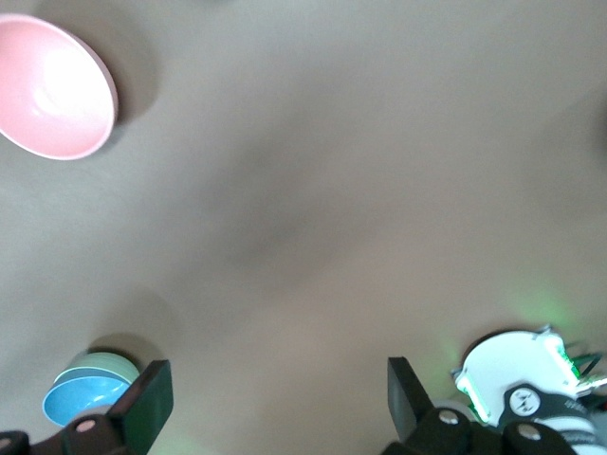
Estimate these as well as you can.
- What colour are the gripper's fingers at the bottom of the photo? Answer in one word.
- Black
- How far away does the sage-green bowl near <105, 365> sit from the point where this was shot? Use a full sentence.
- The sage-green bowl near <105, 365> is at a depth of 560 mm.
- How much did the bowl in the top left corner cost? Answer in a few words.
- Can't tell from the photo
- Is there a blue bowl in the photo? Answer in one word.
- Yes
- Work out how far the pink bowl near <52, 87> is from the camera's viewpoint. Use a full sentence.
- By my estimate, the pink bowl near <52, 87> is 396 mm from the camera.
